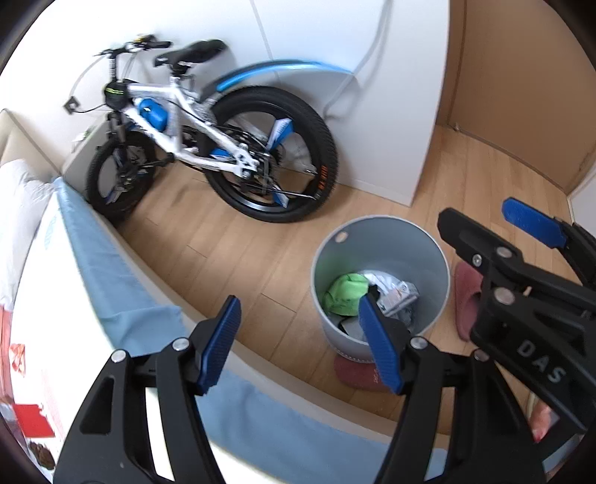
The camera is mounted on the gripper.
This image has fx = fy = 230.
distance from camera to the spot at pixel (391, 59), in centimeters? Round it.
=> approximately 31 centimeters
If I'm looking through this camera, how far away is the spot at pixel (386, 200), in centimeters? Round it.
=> approximately 71 centimeters
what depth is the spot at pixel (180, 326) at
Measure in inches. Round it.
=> approximately 11 inches
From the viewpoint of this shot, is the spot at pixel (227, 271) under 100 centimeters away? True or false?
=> true
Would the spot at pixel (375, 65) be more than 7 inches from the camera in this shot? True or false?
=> true
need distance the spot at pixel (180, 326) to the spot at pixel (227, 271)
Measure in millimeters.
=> approximately 441 millimeters
